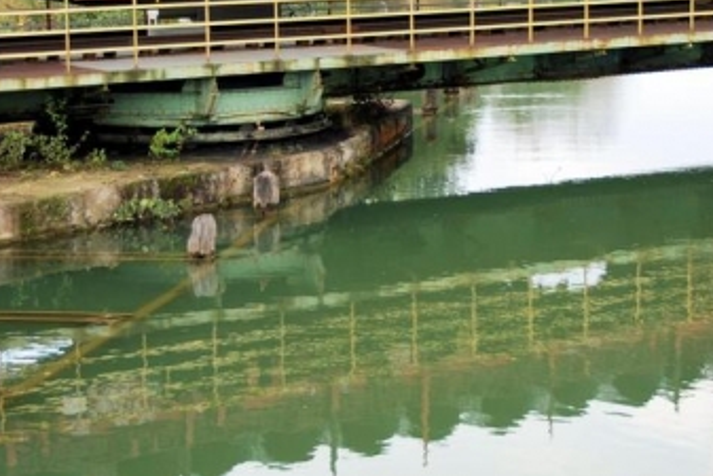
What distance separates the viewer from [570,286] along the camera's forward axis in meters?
17.6

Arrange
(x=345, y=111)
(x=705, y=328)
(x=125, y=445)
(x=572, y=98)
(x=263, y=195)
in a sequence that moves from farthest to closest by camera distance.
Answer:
(x=572, y=98), (x=345, y=111), (x=263, y=195), (x=705, y=328), (x=125, y=445)

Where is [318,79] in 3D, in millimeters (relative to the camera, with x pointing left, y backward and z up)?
(452, -21186, 1884)

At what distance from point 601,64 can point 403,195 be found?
3.54 metres

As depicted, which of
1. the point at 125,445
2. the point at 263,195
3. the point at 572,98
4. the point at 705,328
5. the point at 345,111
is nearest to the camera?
the point at 125,445

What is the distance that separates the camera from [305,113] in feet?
70.8

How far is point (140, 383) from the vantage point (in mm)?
14119

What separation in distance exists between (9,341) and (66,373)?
1.13 metres

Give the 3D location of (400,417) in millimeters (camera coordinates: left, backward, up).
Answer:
(-334, -13372, -1341)

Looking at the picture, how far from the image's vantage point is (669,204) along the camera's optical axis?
2137 centimetres

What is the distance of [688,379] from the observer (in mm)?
13862

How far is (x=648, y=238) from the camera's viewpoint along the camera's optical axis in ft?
64.1

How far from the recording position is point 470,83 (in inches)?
889

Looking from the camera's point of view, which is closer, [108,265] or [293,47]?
[108,265]

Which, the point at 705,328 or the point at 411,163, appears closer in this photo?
the point at 705,328

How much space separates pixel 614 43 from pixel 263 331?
843cm

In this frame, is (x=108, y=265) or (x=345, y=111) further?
(x=345, y=111)

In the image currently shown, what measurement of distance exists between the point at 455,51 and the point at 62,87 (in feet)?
15.8

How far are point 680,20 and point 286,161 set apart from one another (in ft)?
24.1

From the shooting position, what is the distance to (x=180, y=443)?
42.2 ft

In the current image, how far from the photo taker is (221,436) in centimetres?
1300

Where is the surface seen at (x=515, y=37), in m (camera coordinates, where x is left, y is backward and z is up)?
(-2.07, -23.13, 2.62)

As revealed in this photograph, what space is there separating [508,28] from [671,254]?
18.7ft
